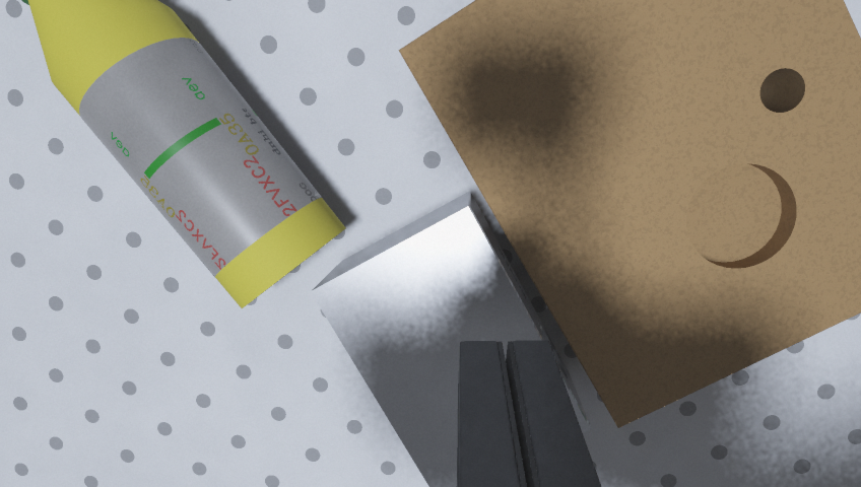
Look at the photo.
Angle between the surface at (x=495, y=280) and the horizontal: 0 degrees
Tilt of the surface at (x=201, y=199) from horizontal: 0 degrees
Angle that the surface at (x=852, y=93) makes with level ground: 0 degrees
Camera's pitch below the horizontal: 78 degrees
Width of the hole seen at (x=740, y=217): 3.6cm
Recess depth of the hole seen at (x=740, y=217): 0.9cm
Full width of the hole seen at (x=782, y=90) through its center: 1.4cm
